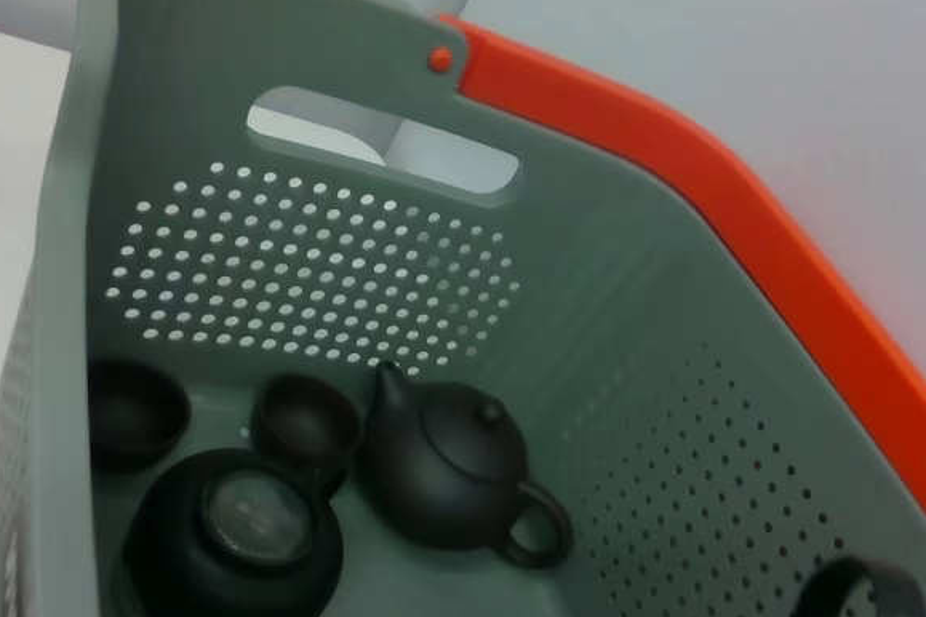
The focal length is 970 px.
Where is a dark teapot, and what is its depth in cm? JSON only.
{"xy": [445, 456], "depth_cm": 39.7}
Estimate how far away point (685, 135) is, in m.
0.379
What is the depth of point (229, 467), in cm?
35.2
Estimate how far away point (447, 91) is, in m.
0.346
